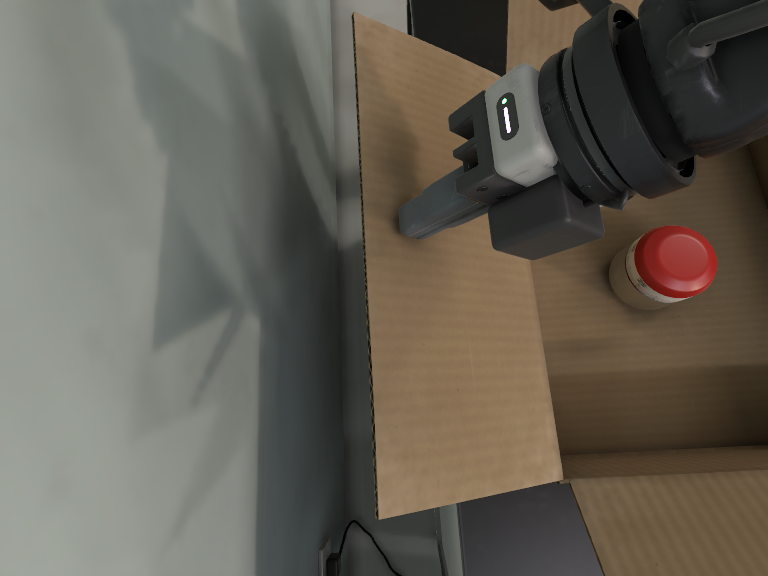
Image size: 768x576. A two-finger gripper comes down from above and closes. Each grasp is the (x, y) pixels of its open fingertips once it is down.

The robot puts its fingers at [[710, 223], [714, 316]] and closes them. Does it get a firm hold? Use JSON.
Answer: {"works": false, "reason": "slips"}

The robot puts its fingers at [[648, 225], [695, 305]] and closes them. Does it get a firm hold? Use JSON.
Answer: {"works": true}

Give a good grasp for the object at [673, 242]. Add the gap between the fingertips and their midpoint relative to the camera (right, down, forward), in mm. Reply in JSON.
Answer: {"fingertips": [[628, 230], [689, 311]], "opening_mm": 83, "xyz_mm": [235, -16, 362]}

